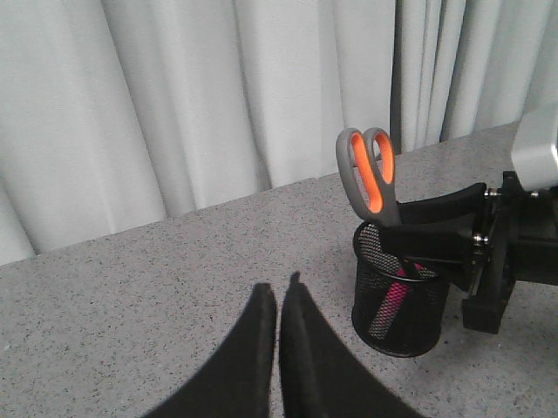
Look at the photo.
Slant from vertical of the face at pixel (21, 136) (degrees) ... 1 deg
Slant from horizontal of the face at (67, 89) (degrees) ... 90 deg
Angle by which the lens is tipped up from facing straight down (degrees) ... 55 deg
